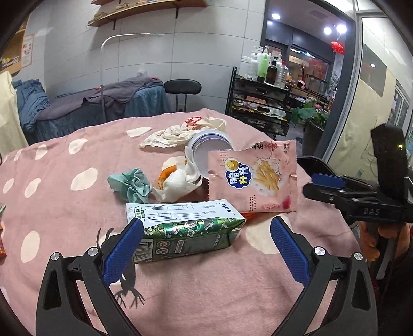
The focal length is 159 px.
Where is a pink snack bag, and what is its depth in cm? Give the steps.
Position in the image: (254, 178)
Edges: (251, 145), (253, 212)
Size in pixels = √((253 - 251)² + (212 - 145)²) = 67 px
True size ≈ 9.2 cm
Depth = focal length · true size / size in pixels = 159 · 9.2 / 67 = 21.8 cm
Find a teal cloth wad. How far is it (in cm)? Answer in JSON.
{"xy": [132, 185], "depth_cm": 17.6}
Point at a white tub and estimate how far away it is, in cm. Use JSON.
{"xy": [209, 150], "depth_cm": 23.6}
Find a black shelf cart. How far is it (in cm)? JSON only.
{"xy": [258, 103], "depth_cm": 69.7}
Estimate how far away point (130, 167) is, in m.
0.267
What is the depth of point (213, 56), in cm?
106.3
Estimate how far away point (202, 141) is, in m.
0.233
